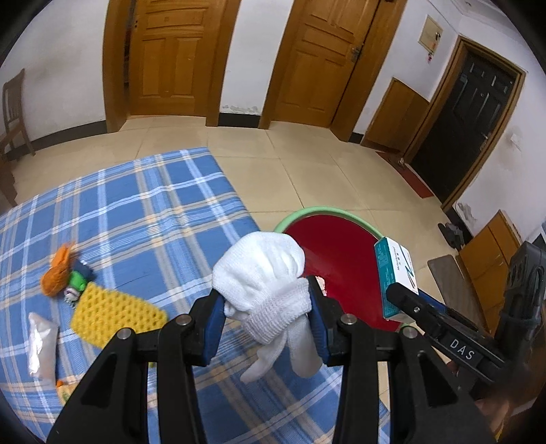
[request] How much is the distance from the yellow honeycomb sponge located at 114,313 to the bench located at 137,212?
[A] 0.3 ft [B] 0.5 ft
[reply] B
[request] Estimate the distance between the camera and the balled white knit glove located at 264,280.
[A] 0.2 ft [B] 0.3 ft [C] 0.7 ft [D] 0.1 ft
[reply] B
[request] Distance of the yellow honeycomb sponge located at 114,313 from the lens?
[A] 0.3 ft [B] 0.4 ft
[reply] B
[request] Is it the case that the teal-and-white medicine box located at 396,270 is closer to the camera than pixel 332,59?
[A] No [B] Yes
[reply] B
[request] What is the depth value of pixel 367,114?
[A] 5.9 ft [B] 10.3 ft
[reply] A
[request] Which is nearest the camera out of the bench located at 137,212 and pixel 156,151?
[A] pixel 156,151 [B] the bench located at 137,212
[reply] B
[request] Camera distance of pixel 153,142?
[A] 4.2 ft [B] 6.8 ft
[reply] A
[request] 10 ft — is pixel 334,185 closer than that to the camera?
[A] No [B] Yes
[reply] B
